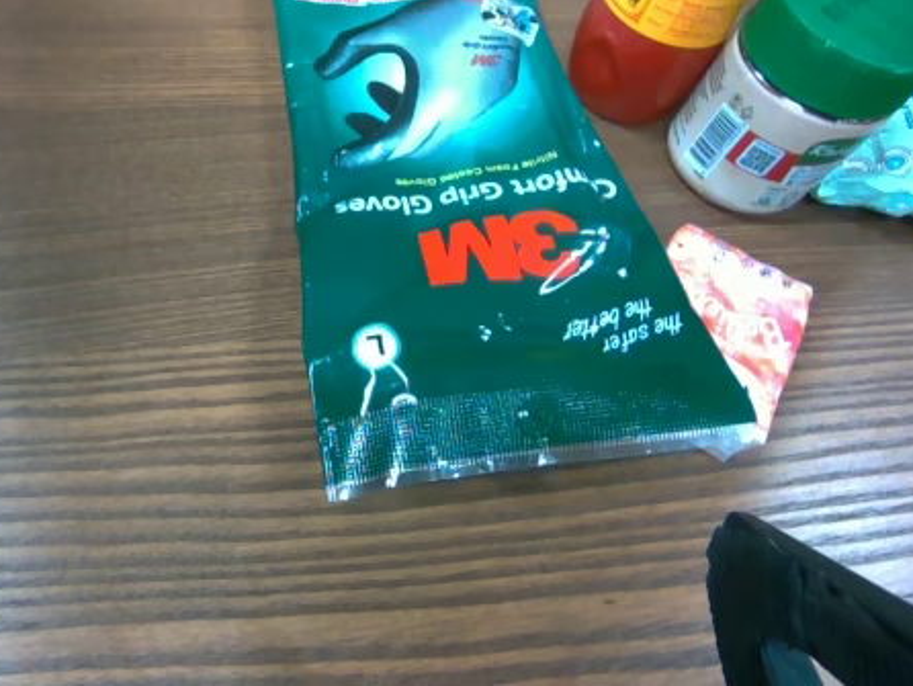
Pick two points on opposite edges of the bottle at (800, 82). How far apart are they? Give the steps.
True size ≈ 6.3 cm
Opposite edges: (742, 24), (859, 142)
Apparent size = √((859 − 742)² + (142 − 24)²) = 166 px
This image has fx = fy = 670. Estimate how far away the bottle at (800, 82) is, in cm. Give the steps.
Distance = focal length × true size ÷ apparent size = 670 × 6.3 ÷ 166 = 25.4 cm
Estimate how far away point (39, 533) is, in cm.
20.5
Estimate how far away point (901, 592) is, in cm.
22.5
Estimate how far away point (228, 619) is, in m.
0.199
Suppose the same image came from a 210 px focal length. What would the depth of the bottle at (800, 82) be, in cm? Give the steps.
Distance = focal length × true size ÷ apparent size = 210 × 6.3 ÷ 166 = 8.0 cm
